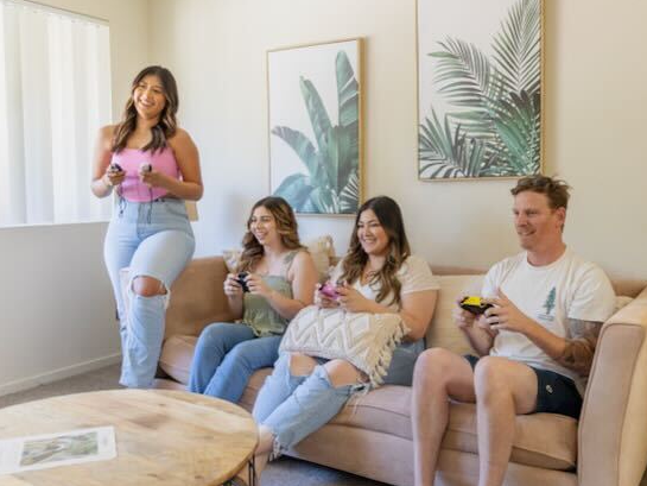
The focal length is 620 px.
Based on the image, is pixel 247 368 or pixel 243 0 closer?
pixel 247 368

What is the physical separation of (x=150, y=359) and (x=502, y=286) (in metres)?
1.44

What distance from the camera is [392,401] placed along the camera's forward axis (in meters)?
2.04

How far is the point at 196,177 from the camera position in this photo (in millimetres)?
2865

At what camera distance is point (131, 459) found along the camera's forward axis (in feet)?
4.60

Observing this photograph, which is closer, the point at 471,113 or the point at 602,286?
the point at 602,286

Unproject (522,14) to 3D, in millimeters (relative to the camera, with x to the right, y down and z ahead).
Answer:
(834, -953, 2565)

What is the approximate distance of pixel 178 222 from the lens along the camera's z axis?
2830 millimetres

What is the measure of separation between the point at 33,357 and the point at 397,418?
7.40 feet

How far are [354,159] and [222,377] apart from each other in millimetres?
1293

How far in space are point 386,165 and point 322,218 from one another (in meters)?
0.47

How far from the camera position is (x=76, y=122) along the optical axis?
3.53 m

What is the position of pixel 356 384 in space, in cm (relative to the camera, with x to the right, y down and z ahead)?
(11, 49, 212)

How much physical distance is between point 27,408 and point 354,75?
2.08m

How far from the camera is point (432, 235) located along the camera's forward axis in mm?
2909

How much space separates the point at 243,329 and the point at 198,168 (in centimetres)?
81

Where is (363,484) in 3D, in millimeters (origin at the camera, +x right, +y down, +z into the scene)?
(145, 866, 2221)

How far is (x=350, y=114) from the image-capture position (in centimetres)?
309

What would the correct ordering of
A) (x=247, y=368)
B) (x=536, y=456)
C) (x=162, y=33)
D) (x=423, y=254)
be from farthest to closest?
(x=162, y=33) → (x=423, y=254) → (x=247, y=368) → (x=536, y=456)

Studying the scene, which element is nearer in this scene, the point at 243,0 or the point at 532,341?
the point at 532,341

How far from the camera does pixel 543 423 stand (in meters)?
1.78

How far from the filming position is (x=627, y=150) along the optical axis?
2415 millimetres

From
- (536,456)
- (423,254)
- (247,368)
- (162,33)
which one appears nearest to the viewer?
(536,456)
